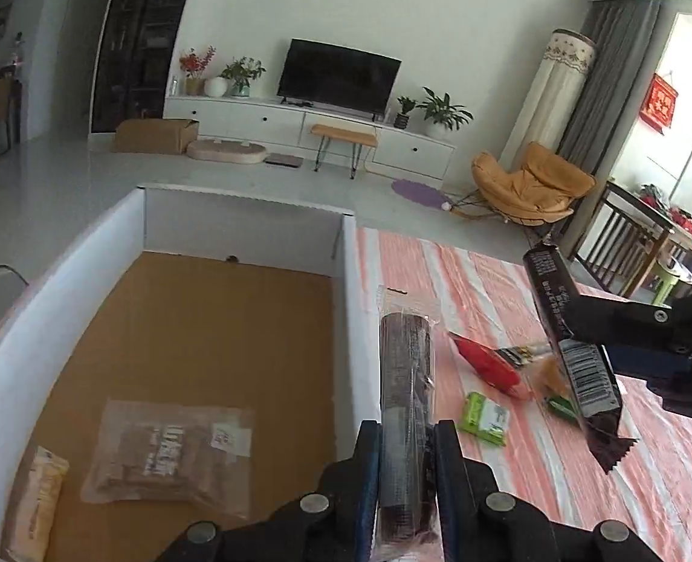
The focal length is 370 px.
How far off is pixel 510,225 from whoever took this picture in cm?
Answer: 263 cm
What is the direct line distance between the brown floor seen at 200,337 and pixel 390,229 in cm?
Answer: 174 cm
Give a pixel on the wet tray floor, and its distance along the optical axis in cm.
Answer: No wet tray floor in view
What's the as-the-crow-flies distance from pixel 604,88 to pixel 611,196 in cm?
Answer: 88 cm
